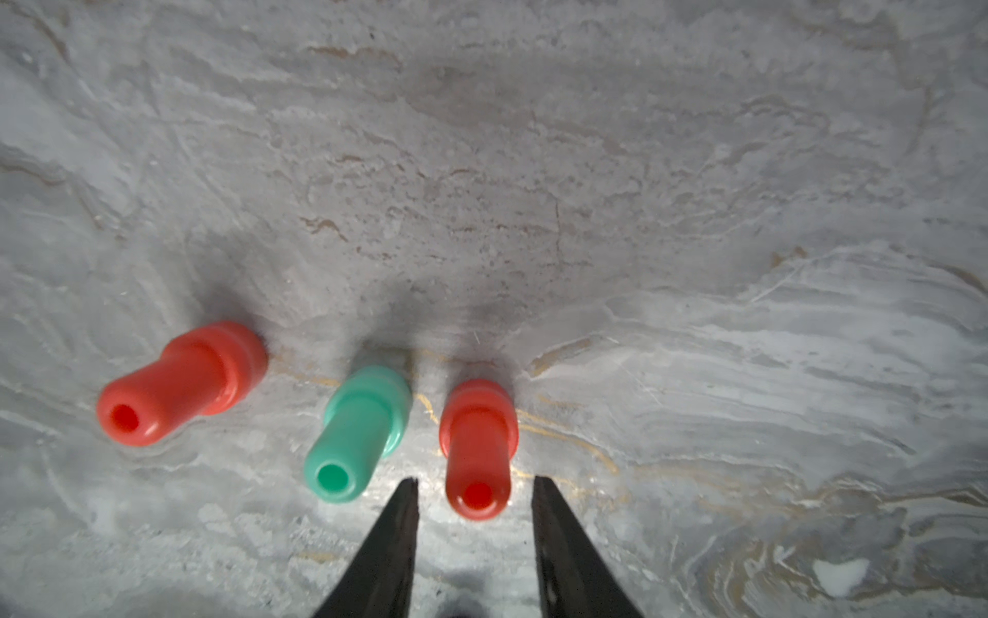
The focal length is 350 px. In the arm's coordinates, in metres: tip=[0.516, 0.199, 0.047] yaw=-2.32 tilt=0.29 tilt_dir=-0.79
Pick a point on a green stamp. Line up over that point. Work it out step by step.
Green stamp: pixel (363, 428)
Going straight down, the gripper lands at: (481, 499)
Error right in the image: about -0.033 m
Error up in the image: about 0.017 m
Image right, in the arm's axes = (cos(yaw), sin(yaw)) = (cos(-2.32), sin(-2.32)) = (-0.681, -0.732)
Image up, in the arm's axes = (-sin(yaw), cos(yaw)) = (0.732, -0.681)
Move = error right * image right + error up * image up = -0.033 * (-0.681, -0.732) + 0.017 * (0.732, -0.681) = (0.035, 0.013) m
New position = tip + move = (0.516, 0.199) + (0.035, 0.013) = (0.551, 0.212) m
Distance to move = sqrt(0.035^2 + 0.013^2) = 0.037 m
Lined up before moving (within 0.02 m)? 0.037 >= 0.02, so no
